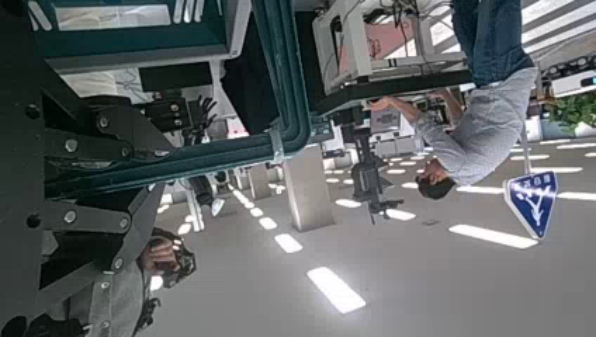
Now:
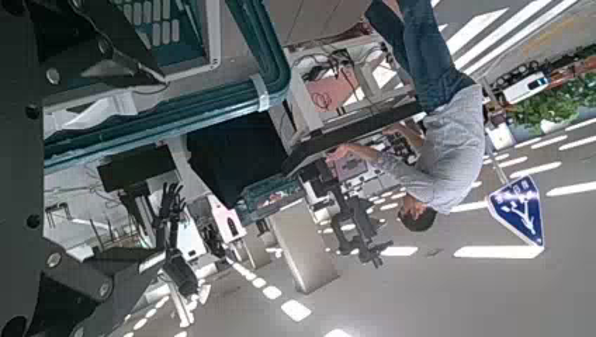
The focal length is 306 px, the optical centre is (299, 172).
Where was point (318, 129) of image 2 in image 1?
[365, 76]
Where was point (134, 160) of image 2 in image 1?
[174, 66]
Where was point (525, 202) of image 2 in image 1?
[540, 195]
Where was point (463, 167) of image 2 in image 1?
[498, 146]
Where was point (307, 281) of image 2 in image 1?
[303, 220]
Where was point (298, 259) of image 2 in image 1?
[300, 198]
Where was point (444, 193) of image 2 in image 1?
[473, 166]
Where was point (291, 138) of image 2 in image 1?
[334, 79]
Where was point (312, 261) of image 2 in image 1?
[313, 204]
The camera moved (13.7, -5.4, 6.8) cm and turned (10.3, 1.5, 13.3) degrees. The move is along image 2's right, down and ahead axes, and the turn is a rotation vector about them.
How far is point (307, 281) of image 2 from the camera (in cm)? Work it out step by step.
In image 1: (303, 220)
Lens distortion: small
Corrected for the turn = (303, 220) rotated by (-10.3, -1.5, -13.3) degrees = (313, 277)
Shift in x = 313 − 307 = 6 px, too small to triangulate
Estimated depth ≈ 595.8 cm
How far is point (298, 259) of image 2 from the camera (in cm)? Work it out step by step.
In image 1: (300, 198)
Lens distortion: small
Corrected for the turn = (300, 198) rotated by (-10.3, -1.5, -13.3) degrees = (305, 254)
Shift in x = 305 − 298 = 7 px, too small to triangulate
Estimated depth ≈ 602.2 cm
